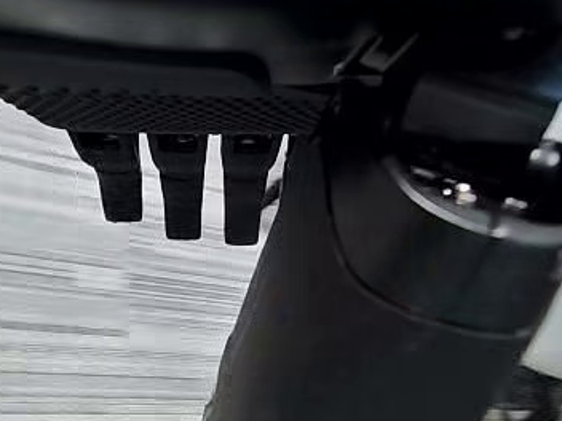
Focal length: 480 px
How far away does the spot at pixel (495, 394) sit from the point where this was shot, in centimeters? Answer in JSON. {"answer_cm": 6.3}
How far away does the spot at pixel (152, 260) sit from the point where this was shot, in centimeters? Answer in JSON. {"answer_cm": 68.8}
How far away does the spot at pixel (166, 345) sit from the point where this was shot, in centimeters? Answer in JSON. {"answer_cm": 61.4}
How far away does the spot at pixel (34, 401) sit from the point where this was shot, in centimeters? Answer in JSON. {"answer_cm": 49.3}
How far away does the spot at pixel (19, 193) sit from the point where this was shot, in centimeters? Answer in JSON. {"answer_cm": 64.8}
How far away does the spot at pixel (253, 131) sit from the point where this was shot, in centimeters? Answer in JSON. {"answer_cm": 7.7}
